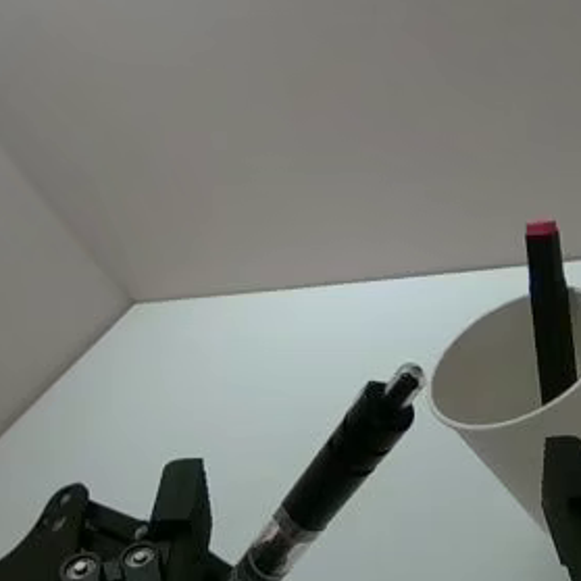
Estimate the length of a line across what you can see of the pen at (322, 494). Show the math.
Actual size ~ 1.1 cm
Edges: (299, 478), (340, 508)
Apparent size = sqrt((340 - 299)**2 + (508 - 478)**2) = 51 px
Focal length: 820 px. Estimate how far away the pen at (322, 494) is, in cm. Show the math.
Depth = focal length * actual size / apparent size = 820 * 1.1 / 51 = 17.7 cm
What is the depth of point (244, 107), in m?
0.703
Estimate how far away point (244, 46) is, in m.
0.654
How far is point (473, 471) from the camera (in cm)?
49.4
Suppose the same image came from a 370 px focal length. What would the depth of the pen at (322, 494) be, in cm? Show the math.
Depth = focal length * actual size / apparent size = 370 * 1.1 / 51 = 8.0 cm
